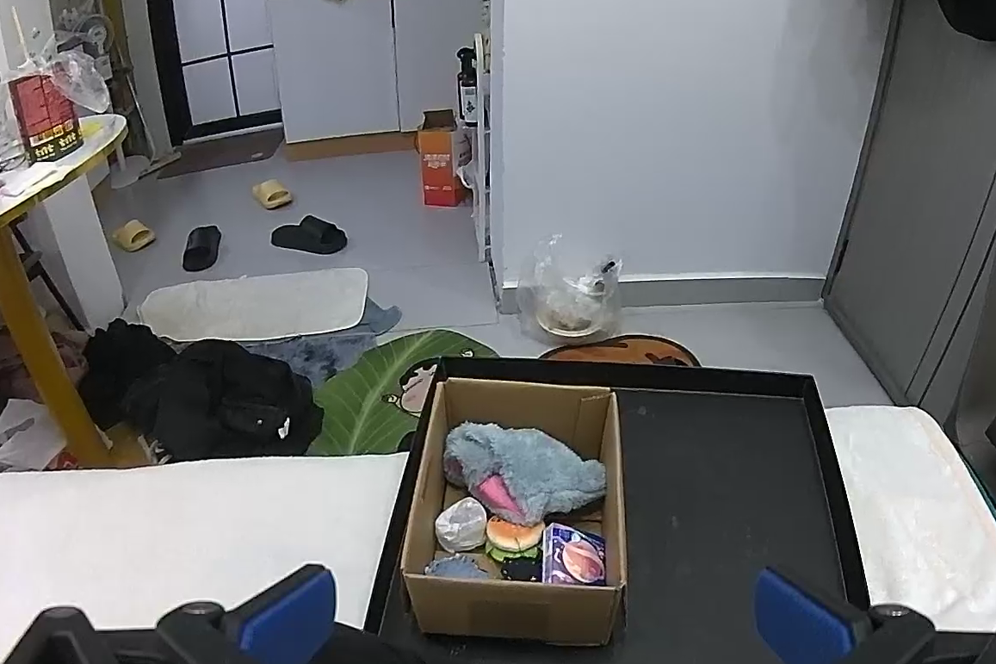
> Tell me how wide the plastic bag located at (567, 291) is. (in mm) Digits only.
230
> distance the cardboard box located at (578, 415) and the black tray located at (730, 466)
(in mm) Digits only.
167
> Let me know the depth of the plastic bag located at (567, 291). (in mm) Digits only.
1410
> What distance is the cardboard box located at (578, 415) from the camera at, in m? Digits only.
0.550
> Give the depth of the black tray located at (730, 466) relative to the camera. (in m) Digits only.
0.601
